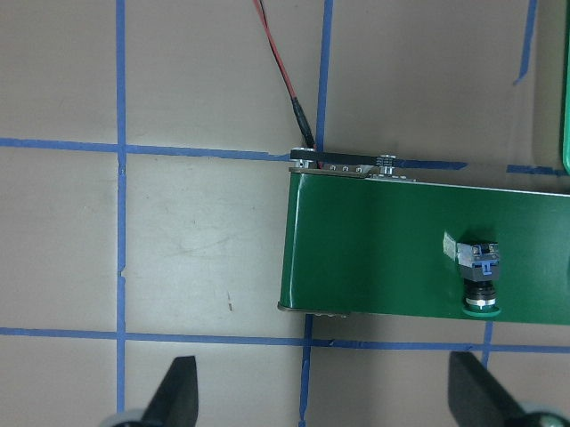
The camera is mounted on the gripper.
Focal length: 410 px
### How far away from the viewer does the surface at <383, 329> sit?
A) 99 cm
B) 54 cm
B

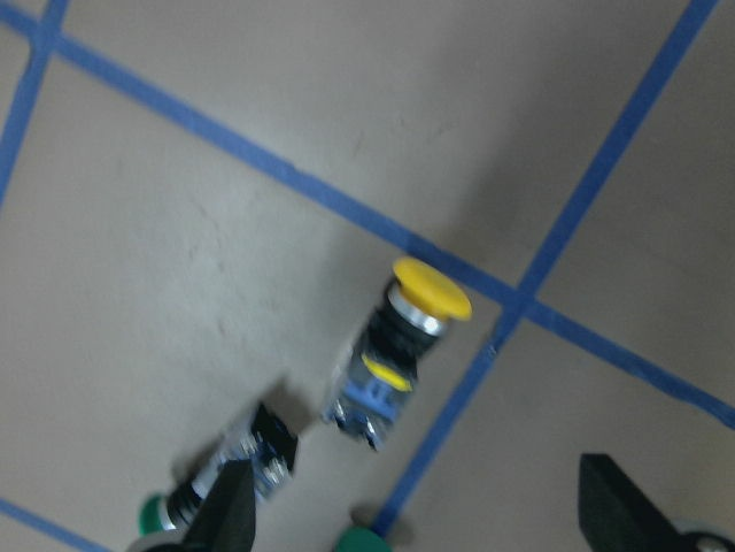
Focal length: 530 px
### How far away from the viewer does the surface at <323, 436> sit?
A) 42 cm
B) 62 cm
C) 28 cm
D) 19 cm
C

